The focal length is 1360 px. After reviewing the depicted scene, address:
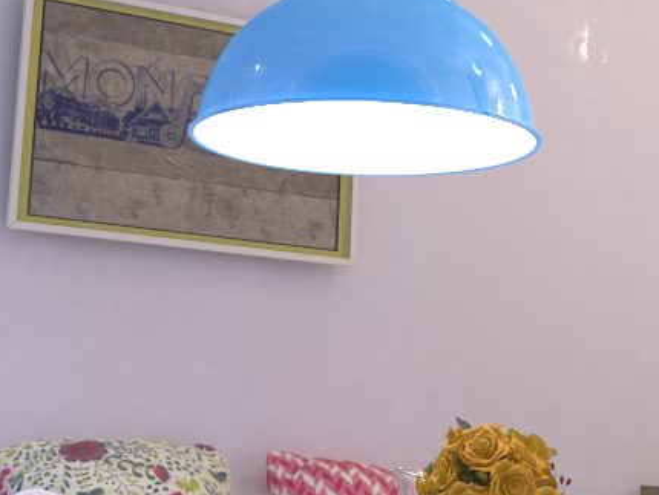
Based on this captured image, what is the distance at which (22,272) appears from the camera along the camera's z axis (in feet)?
10.9

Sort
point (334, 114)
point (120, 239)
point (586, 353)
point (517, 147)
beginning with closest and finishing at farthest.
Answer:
point (517, 147) < point (334, 114) < point (120, 239) < point (586, 353)

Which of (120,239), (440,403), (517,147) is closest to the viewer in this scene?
(517,147)

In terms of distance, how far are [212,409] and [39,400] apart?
467 millimetres

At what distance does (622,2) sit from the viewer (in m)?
4.37

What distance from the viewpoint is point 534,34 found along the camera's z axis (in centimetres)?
417

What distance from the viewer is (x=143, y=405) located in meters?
3.43

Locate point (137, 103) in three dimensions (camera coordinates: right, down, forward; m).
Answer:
(-0.49, -0.37, 3.43)

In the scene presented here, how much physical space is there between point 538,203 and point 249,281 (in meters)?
1.00

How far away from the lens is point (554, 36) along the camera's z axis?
421cm

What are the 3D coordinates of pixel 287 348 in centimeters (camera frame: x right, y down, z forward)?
(-11, 27, 365)

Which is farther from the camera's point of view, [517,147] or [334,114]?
[334,114]

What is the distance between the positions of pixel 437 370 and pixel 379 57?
2038mm

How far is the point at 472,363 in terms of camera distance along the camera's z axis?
3.94 meters

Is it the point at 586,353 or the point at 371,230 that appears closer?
the point at 371,230

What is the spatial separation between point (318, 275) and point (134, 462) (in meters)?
0.85

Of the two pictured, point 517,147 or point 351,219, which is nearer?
point 517,147

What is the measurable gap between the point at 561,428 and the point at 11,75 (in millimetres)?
1905

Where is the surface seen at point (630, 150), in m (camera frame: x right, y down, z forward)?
(0.94, -0.30, 4.32)

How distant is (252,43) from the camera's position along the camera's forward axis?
2.05 m

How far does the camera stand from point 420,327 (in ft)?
12.7

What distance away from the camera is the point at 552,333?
4.09 meters

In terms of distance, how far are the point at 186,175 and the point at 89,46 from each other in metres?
0.41
